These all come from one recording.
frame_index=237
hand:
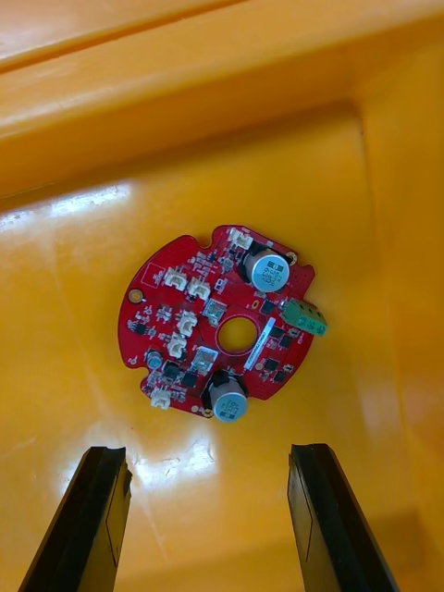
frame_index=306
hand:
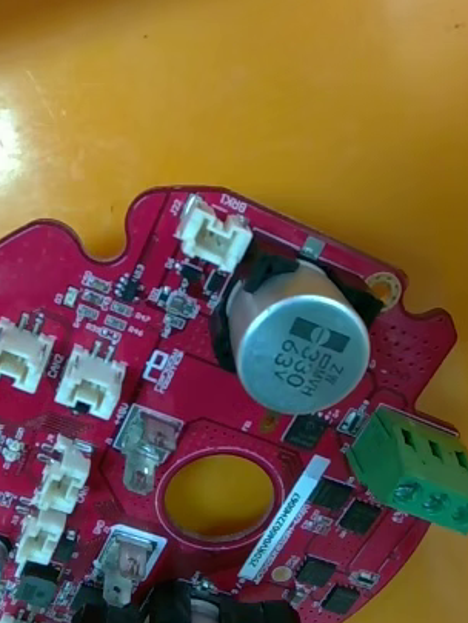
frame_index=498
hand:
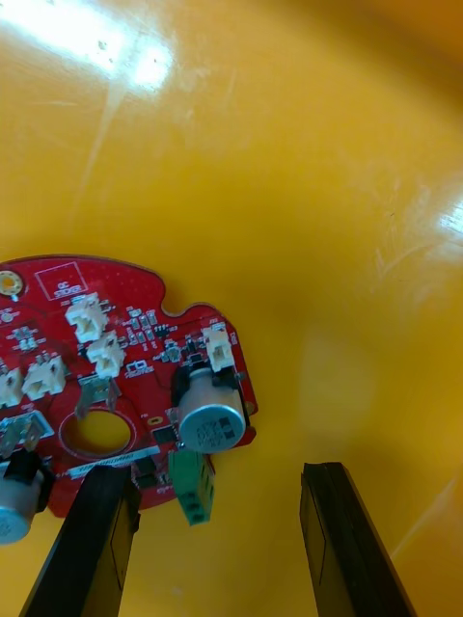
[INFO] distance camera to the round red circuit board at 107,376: 9.8 cm
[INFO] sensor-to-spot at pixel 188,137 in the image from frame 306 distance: 9.5 cm
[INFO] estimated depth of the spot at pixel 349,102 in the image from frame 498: 9.0 cm
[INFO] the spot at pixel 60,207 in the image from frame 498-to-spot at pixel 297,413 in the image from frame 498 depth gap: 2.5 cm
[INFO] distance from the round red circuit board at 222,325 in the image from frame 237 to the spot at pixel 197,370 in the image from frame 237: 2.5 cm
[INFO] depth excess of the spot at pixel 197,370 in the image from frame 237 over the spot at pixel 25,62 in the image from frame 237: 8.0 cm
